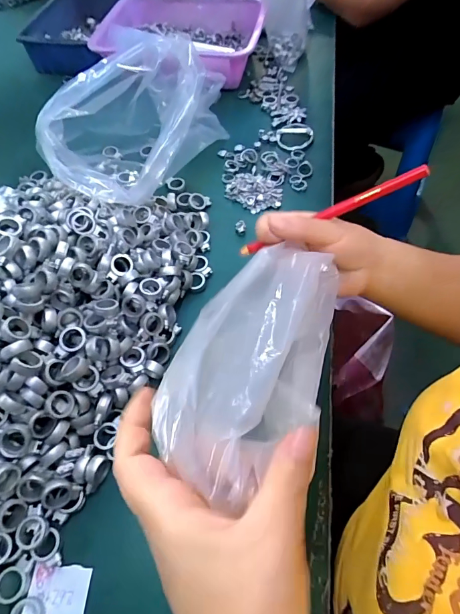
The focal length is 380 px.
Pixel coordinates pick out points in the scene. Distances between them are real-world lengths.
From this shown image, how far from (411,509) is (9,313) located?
1.274 feet

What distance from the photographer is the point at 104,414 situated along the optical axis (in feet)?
1.255

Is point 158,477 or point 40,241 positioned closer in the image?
point 158,477

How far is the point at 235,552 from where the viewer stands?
0.521ft

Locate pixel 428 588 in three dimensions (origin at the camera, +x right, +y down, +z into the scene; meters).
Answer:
(0.103, 0.146, 0.205)

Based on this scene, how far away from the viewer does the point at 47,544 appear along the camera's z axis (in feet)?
1.140

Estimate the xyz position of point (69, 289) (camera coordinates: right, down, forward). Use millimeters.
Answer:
(-169, -18, 403)

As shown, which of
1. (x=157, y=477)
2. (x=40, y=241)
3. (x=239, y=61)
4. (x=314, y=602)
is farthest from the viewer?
(x=239, y=61)

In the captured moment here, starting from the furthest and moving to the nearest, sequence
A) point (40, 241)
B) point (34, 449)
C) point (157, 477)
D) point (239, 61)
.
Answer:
point (239, 61)
point (40, 241)
point (34, 449)
point (157, 477)

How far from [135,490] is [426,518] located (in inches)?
7.26

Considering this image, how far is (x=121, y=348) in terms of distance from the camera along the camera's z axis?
0.405 meters

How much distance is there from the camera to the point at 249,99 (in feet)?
2.200

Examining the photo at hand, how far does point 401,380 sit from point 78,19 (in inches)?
47.41

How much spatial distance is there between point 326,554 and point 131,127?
2.023ft

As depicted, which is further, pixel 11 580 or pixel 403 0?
pixel 403 0

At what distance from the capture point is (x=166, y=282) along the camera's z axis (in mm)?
448

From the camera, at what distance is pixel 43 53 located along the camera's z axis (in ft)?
2.422

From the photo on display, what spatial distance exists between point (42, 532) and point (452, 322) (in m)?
0.418

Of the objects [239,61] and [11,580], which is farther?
[239,61]

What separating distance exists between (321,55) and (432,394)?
694mm

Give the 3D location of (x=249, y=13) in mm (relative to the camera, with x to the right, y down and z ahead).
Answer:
(38, -566, 720)

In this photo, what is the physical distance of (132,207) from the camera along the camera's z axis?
19.77 inches

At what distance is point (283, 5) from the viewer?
718mm
